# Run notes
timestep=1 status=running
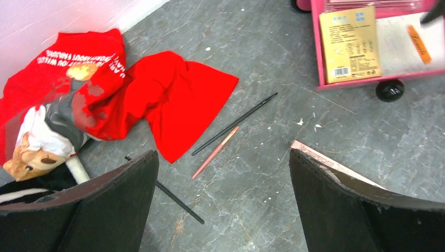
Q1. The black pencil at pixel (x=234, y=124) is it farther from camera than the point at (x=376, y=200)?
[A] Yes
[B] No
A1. [A] Yes

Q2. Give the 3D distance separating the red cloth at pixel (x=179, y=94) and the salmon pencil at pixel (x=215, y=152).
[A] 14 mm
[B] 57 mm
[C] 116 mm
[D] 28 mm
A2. [C] 116 mm

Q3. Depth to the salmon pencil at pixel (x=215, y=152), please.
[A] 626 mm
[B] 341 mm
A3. [B] 341 mm

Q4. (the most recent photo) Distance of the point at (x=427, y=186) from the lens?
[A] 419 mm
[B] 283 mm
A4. [B] 283 mm

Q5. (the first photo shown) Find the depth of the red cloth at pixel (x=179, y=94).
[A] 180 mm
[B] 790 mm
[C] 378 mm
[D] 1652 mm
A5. [C] 378 mm

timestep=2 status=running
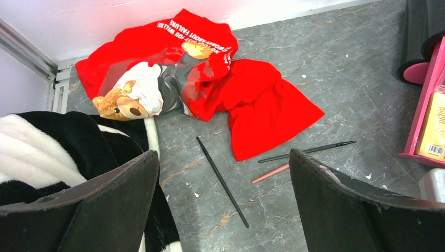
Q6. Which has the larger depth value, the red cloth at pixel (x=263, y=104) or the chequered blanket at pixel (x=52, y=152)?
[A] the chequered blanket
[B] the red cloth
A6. [B] the red cloth

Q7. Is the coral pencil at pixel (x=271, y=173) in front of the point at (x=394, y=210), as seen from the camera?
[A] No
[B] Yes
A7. [A] No

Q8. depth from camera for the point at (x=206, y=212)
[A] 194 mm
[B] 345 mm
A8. [B] 345 mm

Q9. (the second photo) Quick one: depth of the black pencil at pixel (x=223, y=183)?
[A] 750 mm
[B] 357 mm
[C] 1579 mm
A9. [B] 357 mm

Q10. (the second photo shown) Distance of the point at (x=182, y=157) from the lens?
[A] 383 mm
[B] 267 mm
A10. [A] 383 mm

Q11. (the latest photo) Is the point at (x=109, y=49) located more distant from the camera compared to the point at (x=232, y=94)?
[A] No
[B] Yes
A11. [B] Yes

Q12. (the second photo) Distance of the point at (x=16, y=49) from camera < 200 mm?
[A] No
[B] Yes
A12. [A] No

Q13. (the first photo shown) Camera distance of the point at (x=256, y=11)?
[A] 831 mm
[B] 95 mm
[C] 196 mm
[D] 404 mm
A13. [D] 404 mm

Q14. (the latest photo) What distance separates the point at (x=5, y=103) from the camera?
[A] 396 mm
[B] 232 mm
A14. [A] 396 mm

